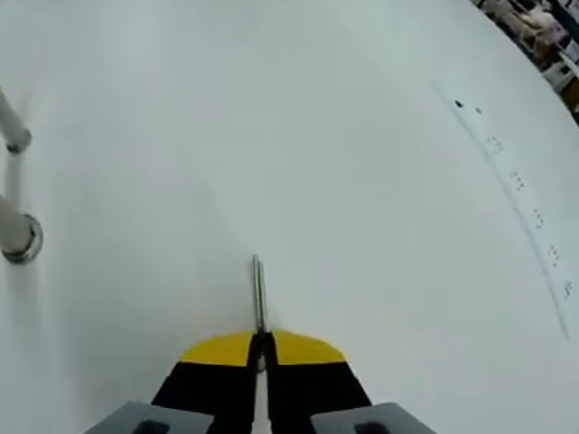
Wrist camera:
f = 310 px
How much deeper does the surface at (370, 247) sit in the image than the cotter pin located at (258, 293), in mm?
approx. 27 mm
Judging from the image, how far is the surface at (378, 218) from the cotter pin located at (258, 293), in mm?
approx. 81 mm
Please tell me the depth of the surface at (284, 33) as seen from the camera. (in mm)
approx. 227 mm
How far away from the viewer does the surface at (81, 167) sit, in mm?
approx. 133 mm
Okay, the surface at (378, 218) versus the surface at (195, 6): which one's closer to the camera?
the surface at (378, 218)
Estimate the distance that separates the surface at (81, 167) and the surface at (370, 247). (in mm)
approx. 162 mm
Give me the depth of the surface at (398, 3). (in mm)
approx. 352 mm
